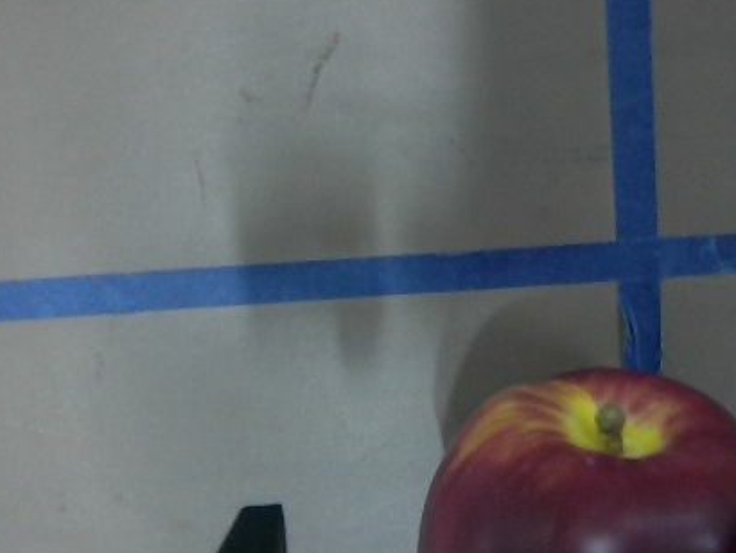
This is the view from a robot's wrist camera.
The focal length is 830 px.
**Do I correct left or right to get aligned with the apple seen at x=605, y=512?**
right

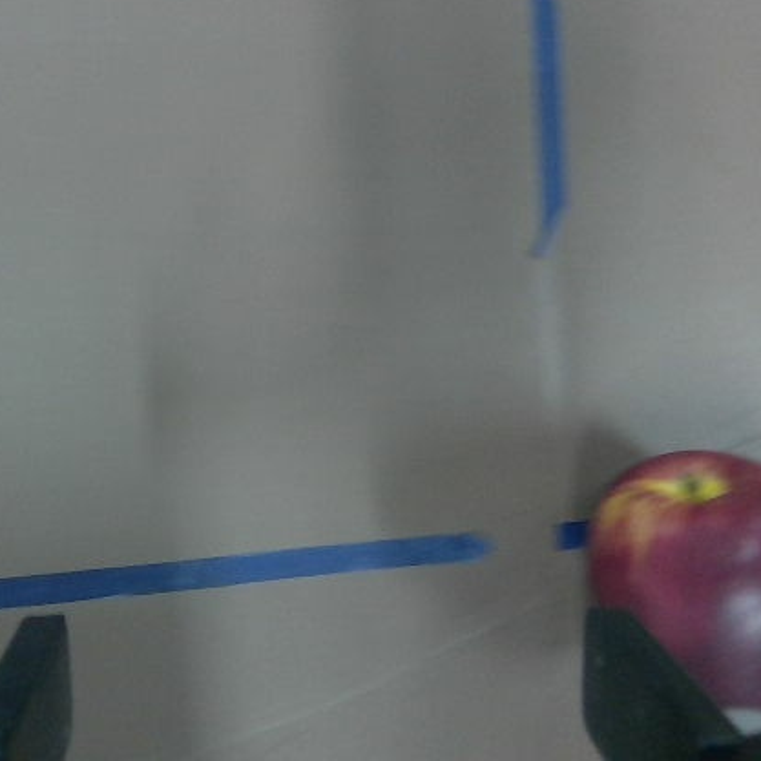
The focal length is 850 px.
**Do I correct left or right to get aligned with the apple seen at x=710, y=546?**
right

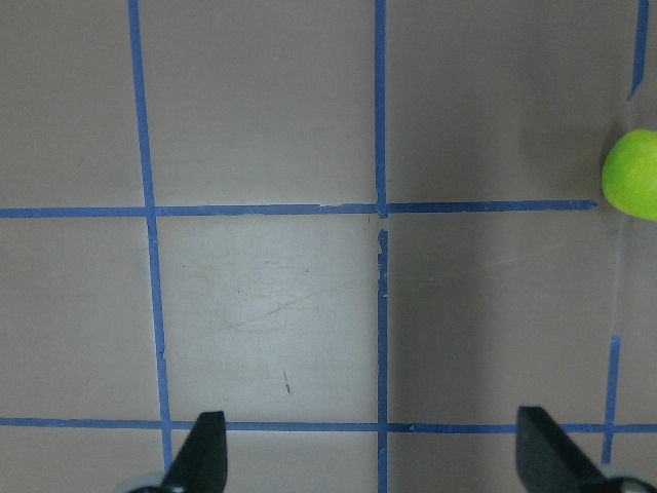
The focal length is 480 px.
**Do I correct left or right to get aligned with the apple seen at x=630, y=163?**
right

